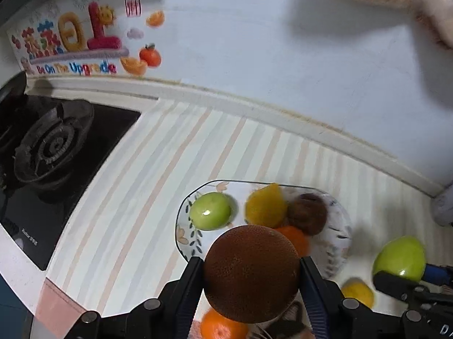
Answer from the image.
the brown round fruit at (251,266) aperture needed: 4.6 cm
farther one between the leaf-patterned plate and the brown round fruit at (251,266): the leaf-patterned plate
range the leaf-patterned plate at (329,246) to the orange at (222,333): 21.5 cm
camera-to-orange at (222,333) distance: 23.8 cm
